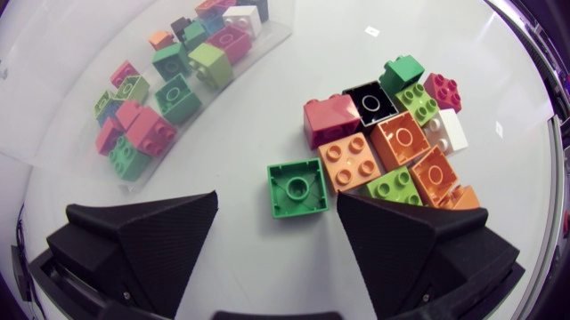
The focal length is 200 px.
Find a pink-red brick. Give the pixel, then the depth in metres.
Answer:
[331,119], 0.116 metres

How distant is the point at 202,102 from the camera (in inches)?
6.18

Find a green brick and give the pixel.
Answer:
[298,186]

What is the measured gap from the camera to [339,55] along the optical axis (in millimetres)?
174

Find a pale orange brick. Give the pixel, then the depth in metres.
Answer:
(350, 162), 0.117 metres

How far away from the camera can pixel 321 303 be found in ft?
0.334

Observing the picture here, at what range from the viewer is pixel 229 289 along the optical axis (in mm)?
112

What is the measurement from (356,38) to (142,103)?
0.205 meters

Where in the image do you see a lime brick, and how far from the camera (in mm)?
(391,185), 108 mm

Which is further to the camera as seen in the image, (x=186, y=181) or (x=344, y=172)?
(x=186, y=181)

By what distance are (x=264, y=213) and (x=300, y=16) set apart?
217 millimetres

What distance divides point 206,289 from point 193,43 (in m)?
0.170

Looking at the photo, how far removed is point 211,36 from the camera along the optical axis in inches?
4.55

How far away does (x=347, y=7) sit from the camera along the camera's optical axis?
207mm

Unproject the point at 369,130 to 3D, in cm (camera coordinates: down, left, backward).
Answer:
(-1.0, -6.3, -12.8)

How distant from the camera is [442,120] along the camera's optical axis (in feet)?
0.347

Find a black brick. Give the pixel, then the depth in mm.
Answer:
[370,100], 131 mm

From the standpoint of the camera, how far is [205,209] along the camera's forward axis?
8.9 centimetres

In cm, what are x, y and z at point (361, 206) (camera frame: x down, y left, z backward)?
(2.7, -3.7, -8.1)

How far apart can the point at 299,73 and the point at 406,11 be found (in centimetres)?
21.8

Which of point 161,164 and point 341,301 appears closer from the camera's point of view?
point 341,301
